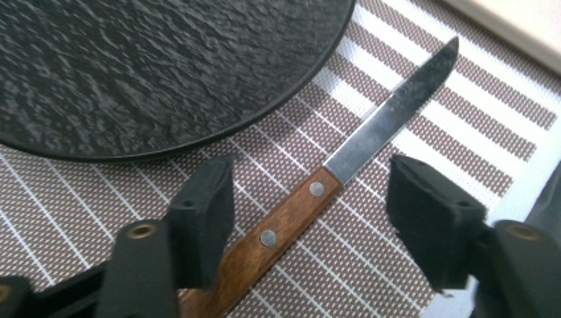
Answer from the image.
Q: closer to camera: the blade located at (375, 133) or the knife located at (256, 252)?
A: The knife.
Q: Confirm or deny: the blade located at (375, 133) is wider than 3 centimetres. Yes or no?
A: No.
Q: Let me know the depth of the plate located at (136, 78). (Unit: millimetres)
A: 128 millimetres.
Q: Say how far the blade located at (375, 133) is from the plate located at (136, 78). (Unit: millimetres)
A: 111 millimetres.
